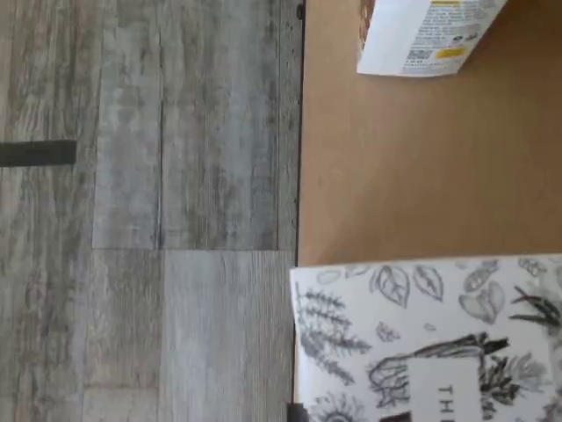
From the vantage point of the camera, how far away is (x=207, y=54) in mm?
398

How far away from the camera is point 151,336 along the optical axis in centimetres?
37.5

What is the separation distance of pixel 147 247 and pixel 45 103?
0.443ft

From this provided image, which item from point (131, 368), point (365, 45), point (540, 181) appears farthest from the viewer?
point (131, 368)

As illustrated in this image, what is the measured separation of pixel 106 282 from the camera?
0.38 metres

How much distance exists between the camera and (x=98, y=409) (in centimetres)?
37.1

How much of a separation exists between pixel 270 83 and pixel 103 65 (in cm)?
12.7

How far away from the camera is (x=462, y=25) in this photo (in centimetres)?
24.5

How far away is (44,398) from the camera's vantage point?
37.3 cm

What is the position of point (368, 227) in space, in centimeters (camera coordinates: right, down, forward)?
(4.6, 0.4, 30.3)

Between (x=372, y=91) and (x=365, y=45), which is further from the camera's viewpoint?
(x=372, y=91)

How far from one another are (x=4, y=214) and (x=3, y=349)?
0.319 ft

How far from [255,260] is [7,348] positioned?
18.7 cm

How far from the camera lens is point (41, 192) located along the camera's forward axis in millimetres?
391

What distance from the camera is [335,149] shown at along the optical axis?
30.9cm

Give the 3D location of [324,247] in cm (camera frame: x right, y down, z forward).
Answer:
(2.1, 1.5, 30.3)

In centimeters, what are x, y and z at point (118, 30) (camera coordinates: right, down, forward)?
(-12.8, -14.4, 40.3)

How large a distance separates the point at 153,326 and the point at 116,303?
0.103 feet

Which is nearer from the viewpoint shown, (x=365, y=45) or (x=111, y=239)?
(x=365, y=45)

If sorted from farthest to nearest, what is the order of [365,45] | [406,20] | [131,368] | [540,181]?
[131,368] → [540,181] → [365,45] → [406,20]

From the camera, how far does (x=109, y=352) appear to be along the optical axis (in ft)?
1.23

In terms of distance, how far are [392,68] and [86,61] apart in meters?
0.24

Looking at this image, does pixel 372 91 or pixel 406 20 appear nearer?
pixel 406 20
